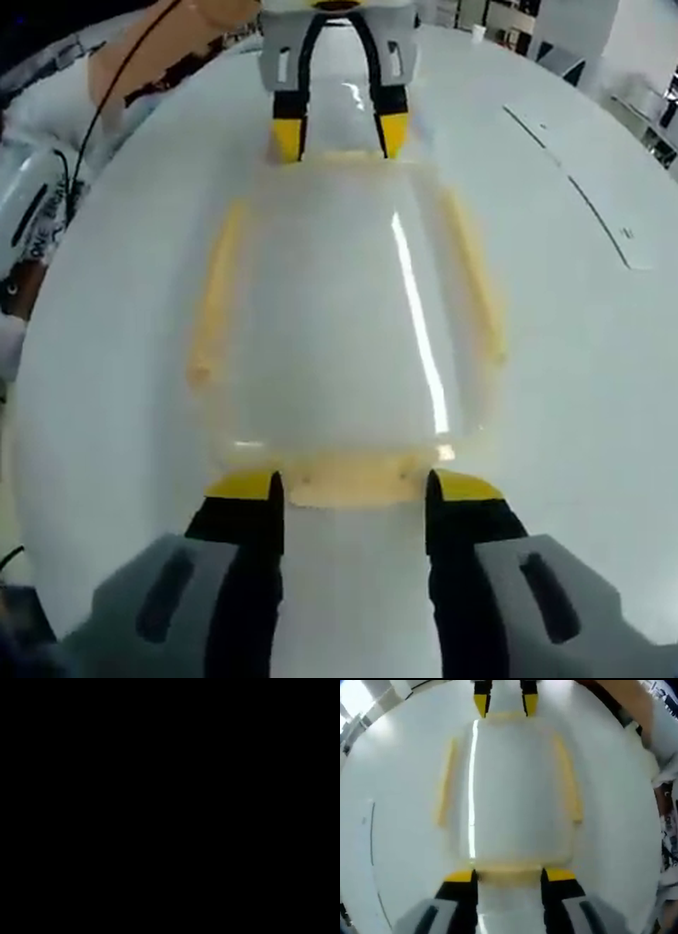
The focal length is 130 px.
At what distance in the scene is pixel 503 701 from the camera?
198mm

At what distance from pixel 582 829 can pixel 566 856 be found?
3.6 centimetres

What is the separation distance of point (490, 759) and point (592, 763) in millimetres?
147

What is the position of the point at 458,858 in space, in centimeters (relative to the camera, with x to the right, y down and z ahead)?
(-5.4, 5.6, 12.5)

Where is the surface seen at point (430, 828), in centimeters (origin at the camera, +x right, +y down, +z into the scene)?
(-9.4, 2.5, 13.4)

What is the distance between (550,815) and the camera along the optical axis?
13.6cm

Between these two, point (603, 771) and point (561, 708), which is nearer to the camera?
point (603, 771)

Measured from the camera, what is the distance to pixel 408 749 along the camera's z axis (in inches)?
6.74

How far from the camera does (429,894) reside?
111mm

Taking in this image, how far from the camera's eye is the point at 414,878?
0.116 meters

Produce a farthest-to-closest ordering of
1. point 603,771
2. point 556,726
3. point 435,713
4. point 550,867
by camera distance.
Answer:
point 435,713 > point 556,726 > point 603,771 > point 550,867

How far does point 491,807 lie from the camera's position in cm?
14.0

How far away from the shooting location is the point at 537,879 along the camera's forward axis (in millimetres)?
119

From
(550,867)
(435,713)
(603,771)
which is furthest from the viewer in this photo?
(435,713)

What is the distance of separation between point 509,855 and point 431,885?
10.3 centimetres

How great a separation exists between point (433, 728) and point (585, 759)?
264 mm

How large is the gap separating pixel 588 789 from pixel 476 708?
0.771 feet

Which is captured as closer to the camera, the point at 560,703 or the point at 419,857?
the point at 419,857

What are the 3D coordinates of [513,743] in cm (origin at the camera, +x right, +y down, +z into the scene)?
(0.6, -8.6, 16.3)

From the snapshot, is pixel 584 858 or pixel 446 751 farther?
pixel 446 751

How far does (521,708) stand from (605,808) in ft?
0.702

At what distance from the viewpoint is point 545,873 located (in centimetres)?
9.7

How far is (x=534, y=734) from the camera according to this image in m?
0.169
